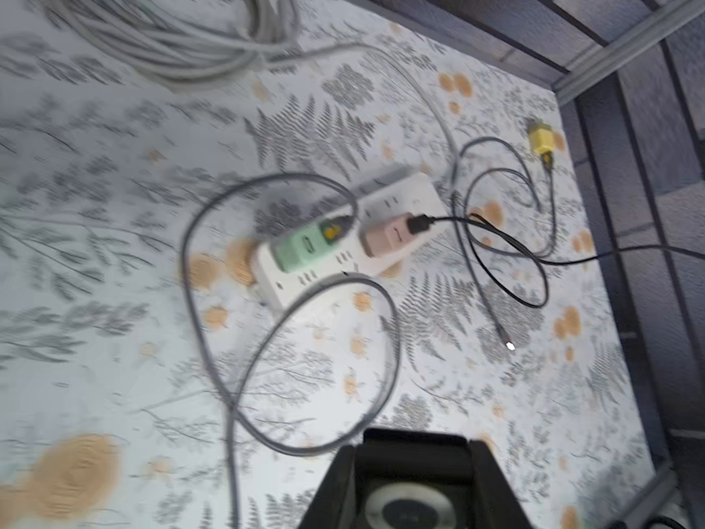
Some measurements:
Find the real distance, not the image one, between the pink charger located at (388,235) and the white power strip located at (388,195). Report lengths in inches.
about 3.3 inches
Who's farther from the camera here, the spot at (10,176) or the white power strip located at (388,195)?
the white power strip located at (388,195)
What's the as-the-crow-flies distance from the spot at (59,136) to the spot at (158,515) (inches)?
about 10.4 inches
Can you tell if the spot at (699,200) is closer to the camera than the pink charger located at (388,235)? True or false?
false
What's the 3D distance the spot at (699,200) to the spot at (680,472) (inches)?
about 18.1 inches
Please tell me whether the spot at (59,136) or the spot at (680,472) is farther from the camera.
the spot at (680,472)
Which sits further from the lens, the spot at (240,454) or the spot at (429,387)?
the spot at (429,387)
